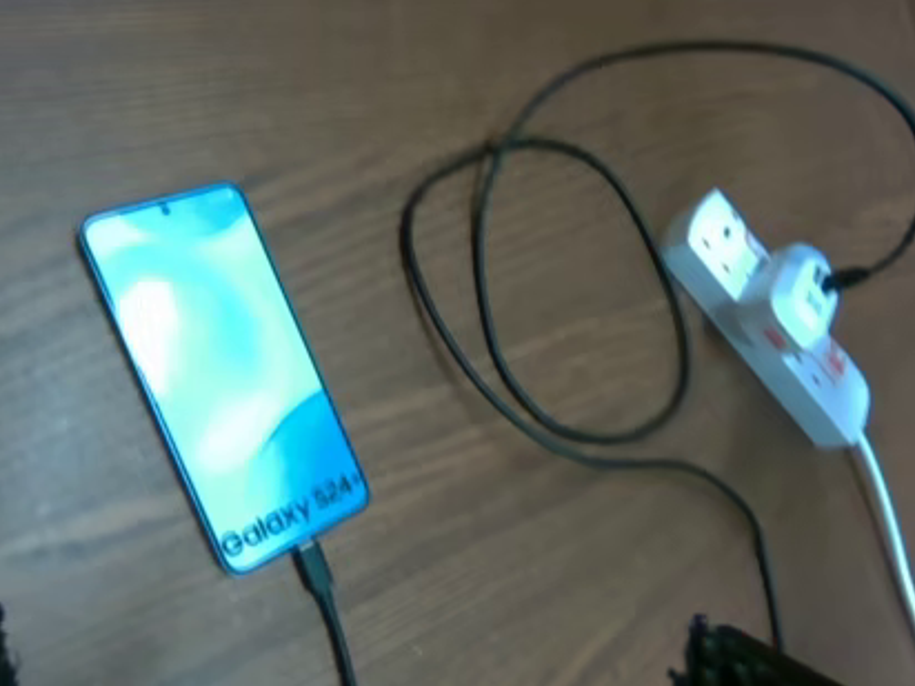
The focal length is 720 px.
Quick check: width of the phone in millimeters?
Around 73 millimetres

